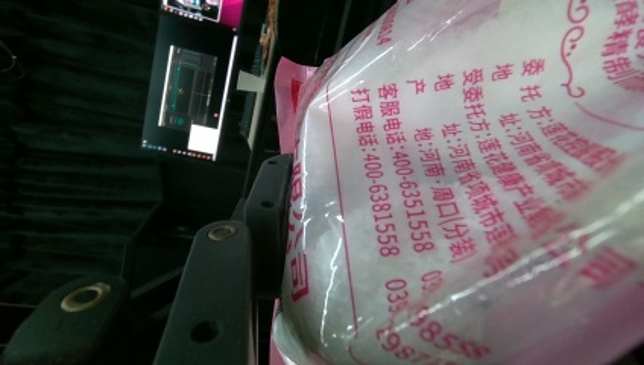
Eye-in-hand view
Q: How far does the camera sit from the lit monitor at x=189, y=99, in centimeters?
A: 163.0
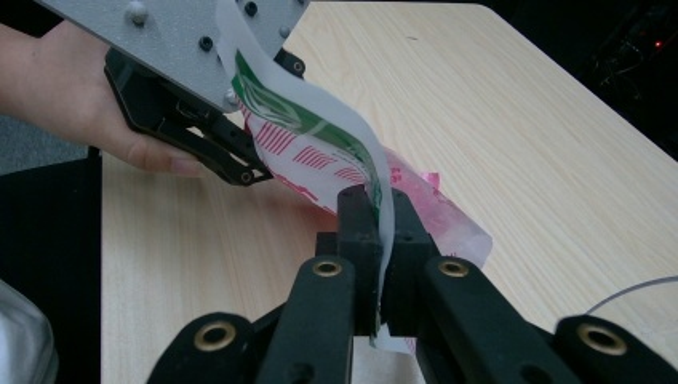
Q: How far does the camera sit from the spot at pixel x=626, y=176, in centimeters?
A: 37.9
